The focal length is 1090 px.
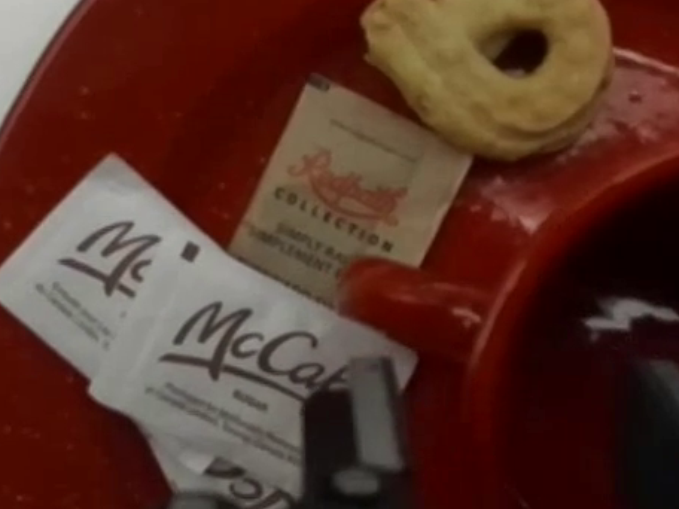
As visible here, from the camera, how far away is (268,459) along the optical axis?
0.239 metres

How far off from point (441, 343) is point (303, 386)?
0.127 ft

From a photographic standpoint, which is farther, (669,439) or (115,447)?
(115,447)

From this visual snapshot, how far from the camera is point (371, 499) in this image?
12.4 centimetres

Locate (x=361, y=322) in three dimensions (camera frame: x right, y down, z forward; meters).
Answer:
(0.005, 0.015, 0.236)

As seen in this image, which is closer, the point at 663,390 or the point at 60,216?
the point at 663,390

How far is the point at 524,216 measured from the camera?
0.246 meters

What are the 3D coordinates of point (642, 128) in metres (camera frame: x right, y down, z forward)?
(0.067, -0.028, 0.245)

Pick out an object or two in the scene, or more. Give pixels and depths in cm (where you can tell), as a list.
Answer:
- plate (186,27): 24.9 cm
- brown sugar packet (352,180): 24.8 cm
- ring-shaped biscuit (508,63)

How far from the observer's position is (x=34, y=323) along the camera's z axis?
24.1 centimetres

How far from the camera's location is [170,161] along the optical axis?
0.250 m

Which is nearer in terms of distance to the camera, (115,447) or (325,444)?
(325,444)

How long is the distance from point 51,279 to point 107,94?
0.044m

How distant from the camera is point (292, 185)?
0.818 ft

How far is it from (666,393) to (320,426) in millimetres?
49

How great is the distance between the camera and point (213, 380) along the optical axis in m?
0.238

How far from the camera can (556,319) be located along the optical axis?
0.221 meters

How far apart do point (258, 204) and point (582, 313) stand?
77 mm
